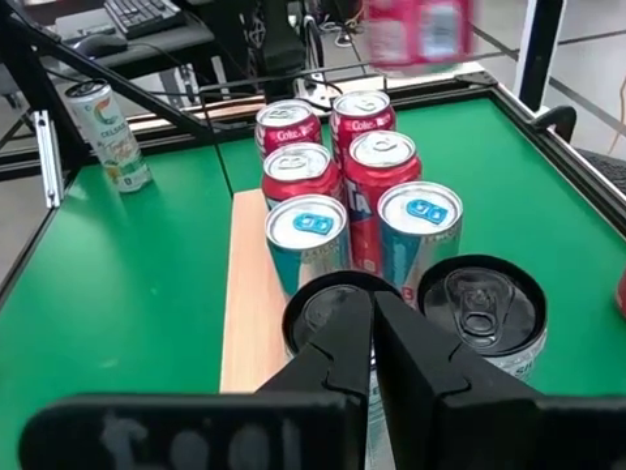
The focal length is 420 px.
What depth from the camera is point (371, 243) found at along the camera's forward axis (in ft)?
1.218

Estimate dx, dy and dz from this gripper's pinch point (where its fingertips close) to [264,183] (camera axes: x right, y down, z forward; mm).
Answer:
(-54, -61, 235)

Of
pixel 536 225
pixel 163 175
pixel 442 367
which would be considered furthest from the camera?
pixel 163 175

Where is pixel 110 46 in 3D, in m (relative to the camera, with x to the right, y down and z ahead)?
(-0.463, -0.431, 0.988)

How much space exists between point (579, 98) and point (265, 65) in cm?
249.9

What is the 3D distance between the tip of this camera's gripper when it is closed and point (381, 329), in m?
0.020

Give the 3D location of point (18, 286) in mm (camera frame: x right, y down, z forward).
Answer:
(-360, 63, 532)

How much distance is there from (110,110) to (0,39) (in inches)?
7.50

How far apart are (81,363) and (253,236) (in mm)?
213

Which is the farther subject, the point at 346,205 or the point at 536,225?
the point at 536,225

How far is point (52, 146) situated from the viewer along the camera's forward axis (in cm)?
67.2

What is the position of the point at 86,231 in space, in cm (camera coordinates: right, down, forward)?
(-31.2, -0.4, 59.9)

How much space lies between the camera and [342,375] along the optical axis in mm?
64

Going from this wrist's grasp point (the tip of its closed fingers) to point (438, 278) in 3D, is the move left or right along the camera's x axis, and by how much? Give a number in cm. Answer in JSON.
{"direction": "right", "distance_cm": 4.1}

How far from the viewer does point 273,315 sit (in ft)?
1.260

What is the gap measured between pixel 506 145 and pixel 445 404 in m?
0.643

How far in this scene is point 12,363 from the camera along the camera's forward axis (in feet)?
1.460

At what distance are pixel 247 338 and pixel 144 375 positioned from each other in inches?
4.79

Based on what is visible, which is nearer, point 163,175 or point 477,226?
point 477,226

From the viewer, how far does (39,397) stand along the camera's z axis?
1.343ft

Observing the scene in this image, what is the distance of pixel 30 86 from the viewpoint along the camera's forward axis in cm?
64.7

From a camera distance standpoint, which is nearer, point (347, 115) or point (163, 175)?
point (347, 115)

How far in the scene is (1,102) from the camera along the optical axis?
3316 millimetres

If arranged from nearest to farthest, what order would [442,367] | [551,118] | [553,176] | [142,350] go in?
1. [442,367]
2. [142,350]
3. [553,176]
4. [551,118]

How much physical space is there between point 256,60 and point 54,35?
0.290 m

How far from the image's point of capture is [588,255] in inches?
17.39

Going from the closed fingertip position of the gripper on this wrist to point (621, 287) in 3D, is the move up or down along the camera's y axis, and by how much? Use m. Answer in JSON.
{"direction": "down", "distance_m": 0.029}
